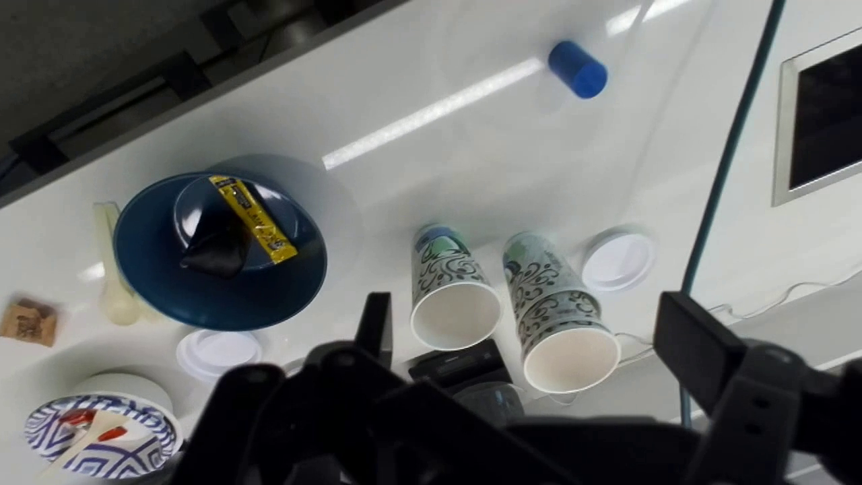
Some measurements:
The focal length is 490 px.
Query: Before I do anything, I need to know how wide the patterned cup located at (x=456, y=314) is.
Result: Looks like 2.9 in.
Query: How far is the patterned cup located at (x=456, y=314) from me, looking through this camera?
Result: Looks like 18.2 in.
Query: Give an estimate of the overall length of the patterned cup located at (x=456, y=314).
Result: It's 4.6 in long.
